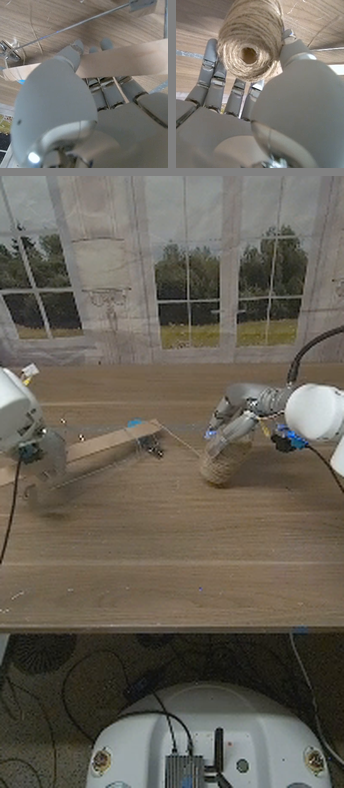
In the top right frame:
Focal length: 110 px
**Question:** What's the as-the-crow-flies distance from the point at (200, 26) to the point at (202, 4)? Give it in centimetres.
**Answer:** Estimated: 4.1 cm.

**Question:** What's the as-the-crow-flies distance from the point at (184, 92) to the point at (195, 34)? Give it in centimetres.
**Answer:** Estimated: 31.5 cm.

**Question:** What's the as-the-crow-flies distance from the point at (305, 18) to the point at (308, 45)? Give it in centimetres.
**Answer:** Estimated: 9.4 cm.

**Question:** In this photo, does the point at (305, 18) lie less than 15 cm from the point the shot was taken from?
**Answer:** Nope

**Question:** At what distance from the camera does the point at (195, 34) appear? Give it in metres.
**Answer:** Maybe 0.201 m.

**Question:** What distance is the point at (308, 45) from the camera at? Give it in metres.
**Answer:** I'd estimate 0.321 m.

